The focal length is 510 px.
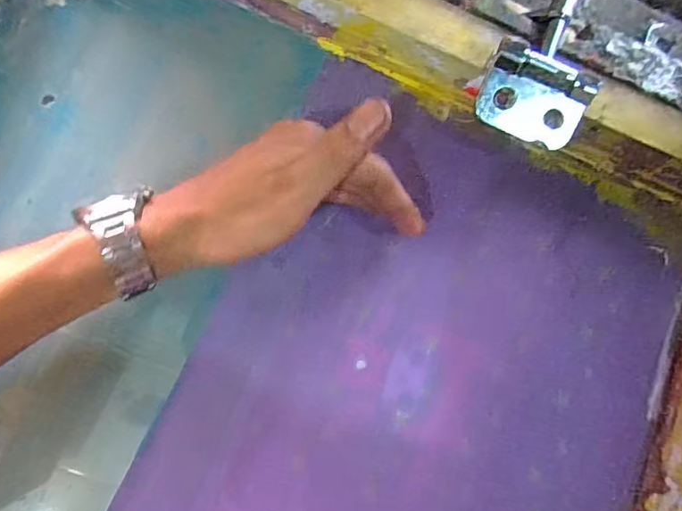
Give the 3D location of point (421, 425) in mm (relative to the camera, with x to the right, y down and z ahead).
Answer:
(50, 107, 318)

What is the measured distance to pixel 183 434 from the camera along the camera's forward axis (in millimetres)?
289

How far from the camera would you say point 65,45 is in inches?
12.18

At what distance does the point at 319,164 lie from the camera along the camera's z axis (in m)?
0.236

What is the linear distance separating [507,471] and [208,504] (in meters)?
0.188

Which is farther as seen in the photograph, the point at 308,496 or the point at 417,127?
the point at 417,127

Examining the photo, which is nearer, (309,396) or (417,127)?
(309,396)

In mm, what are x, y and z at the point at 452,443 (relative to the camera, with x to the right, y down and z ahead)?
(69, 119, 320)

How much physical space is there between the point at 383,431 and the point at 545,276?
0.155 m

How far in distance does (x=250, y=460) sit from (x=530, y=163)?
268 mm

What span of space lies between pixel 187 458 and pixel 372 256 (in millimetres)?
168

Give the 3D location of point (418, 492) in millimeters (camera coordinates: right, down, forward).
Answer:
(47, 147, 311)

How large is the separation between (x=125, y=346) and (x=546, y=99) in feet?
0.924

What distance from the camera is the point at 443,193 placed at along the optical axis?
0.347m

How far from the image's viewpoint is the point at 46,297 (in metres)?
0.225

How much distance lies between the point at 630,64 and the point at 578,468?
25.5cm

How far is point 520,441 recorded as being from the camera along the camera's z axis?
0.331 m

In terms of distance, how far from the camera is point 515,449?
0.330 m

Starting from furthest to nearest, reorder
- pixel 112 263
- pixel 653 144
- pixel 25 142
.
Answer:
pixel 653 144
pixel 25 142
pixel 112 263

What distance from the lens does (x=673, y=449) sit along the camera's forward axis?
32.5 cm

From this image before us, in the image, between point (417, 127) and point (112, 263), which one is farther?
point (417, 127)

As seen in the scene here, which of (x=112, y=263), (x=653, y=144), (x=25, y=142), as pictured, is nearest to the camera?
(x=112, y=263)

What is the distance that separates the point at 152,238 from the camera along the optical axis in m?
0.238
